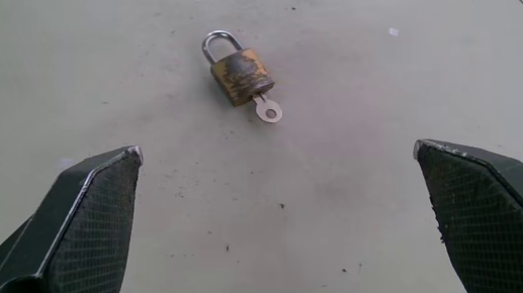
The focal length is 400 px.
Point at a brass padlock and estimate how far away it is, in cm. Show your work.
Position in the image: (241, 75)
Opposite edges: (223, 90), (262, 64)
Size in the image = sqrt((262 - 223)**2 + (90 - 64)**2) = 47 px
Actual size ~ 2.4 cm
Distance from the camera = focal length * actual size / size in the image = 400 * 2.4 / 47 = 20.4 cm
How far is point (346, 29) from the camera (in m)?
0.240
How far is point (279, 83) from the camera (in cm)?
21.9
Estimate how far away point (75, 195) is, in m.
0.069
